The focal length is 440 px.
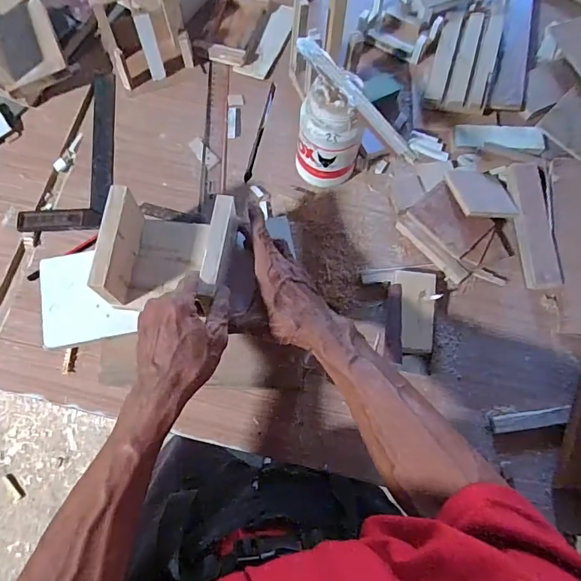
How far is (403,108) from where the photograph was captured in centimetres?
67.2

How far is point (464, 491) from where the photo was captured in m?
0.312

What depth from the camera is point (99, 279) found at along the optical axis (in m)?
0.428

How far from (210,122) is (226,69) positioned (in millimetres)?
96

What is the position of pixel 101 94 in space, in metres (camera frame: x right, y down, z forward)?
(-0.275, -0.284, 0.642)

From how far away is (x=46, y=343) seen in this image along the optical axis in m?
0.489

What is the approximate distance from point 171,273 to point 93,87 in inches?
13.76

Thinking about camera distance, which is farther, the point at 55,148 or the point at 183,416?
the point at 55,148

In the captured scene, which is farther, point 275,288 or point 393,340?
point 393,340

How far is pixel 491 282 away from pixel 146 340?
0.429 metres

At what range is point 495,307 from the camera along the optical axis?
567mm

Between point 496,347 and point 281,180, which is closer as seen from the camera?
point 496,347

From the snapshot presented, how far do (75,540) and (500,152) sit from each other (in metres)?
0.665

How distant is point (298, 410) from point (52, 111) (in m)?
0.544

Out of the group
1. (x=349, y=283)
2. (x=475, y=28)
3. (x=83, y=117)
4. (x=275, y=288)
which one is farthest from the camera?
(x=475, y=28)

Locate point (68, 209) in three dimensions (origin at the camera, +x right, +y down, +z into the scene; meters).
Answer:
(-0.297, -0.108, 0.585)

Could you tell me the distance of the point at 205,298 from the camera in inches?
16.65

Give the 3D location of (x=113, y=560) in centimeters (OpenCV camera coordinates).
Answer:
(-12.7, 19.5, 30.9)

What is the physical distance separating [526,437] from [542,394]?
0.054 m

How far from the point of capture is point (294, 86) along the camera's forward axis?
66.8 centimetres

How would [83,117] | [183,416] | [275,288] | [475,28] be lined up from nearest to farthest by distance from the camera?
[275,288], [183,416], [83,117], [475,28]

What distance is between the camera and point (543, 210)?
0.603 m

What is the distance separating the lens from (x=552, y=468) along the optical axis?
19.74 inches
